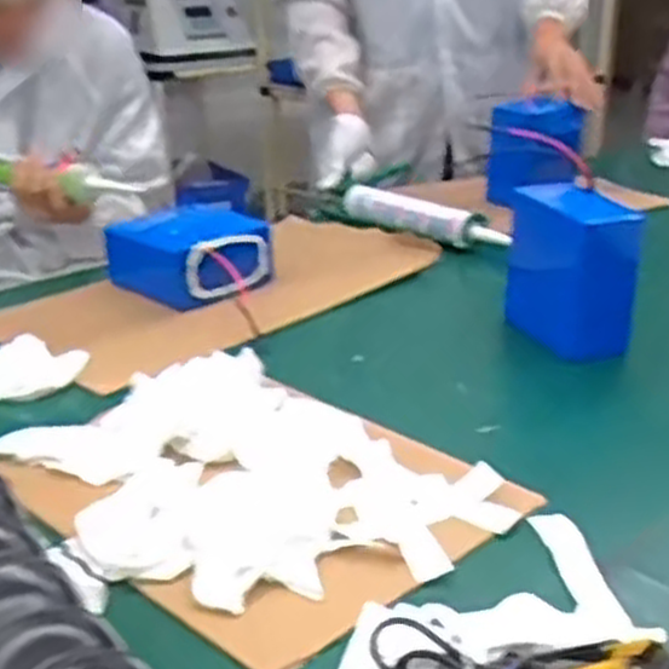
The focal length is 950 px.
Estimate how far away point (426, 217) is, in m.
1.226
